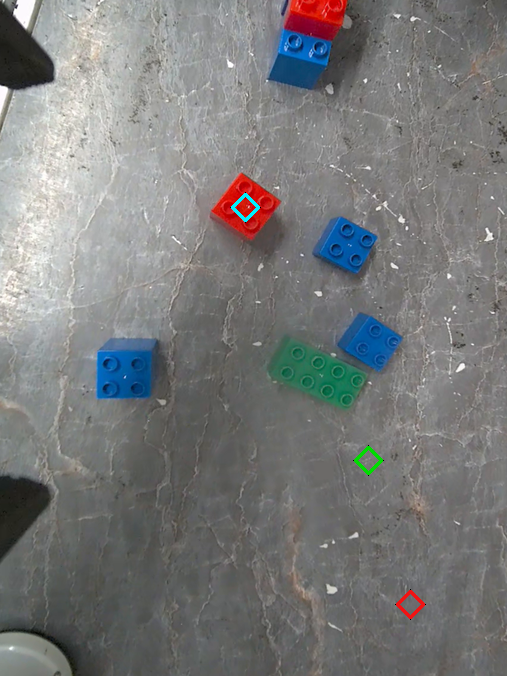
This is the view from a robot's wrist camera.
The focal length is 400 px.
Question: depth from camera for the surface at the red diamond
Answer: About 14.7 in.

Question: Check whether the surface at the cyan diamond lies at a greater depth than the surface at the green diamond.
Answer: No.

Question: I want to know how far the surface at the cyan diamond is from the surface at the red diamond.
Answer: Approximately 14.0 in.

